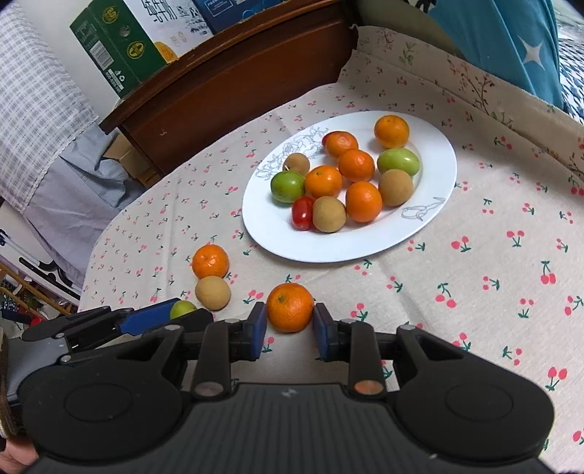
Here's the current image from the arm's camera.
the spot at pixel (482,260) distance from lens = 14 cm
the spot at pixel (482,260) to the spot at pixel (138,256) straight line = 38 cm
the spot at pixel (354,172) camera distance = 21 cm
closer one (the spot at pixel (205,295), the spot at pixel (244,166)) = the spot at pixel (205,295)
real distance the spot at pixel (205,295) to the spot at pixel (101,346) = 10 cm
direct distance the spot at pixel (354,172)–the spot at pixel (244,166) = 17 cm
